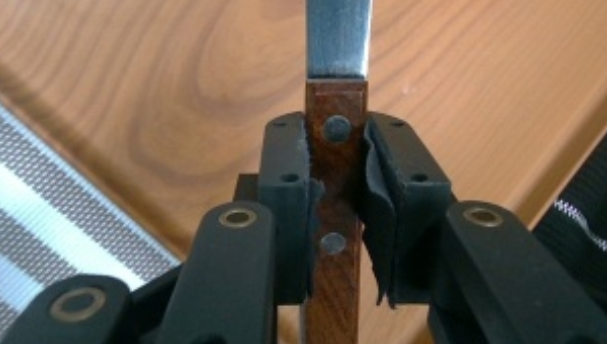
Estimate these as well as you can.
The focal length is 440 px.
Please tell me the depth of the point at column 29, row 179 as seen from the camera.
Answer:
15.0 cm
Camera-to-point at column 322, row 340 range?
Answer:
10.4 cm
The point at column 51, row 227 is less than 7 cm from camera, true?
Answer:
no
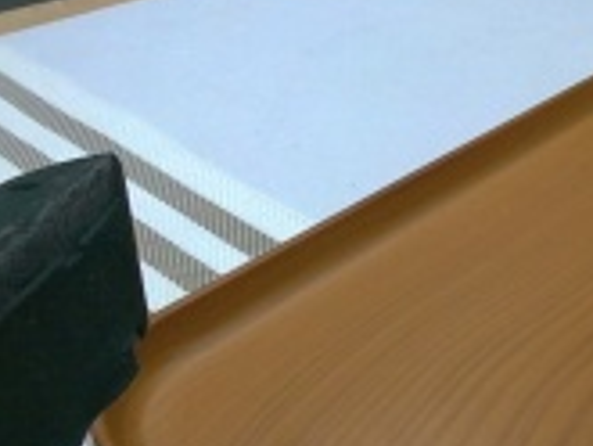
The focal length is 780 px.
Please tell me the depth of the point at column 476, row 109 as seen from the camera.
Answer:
33.0 cm
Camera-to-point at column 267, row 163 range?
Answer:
30.2 cm
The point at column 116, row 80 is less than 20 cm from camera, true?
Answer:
no
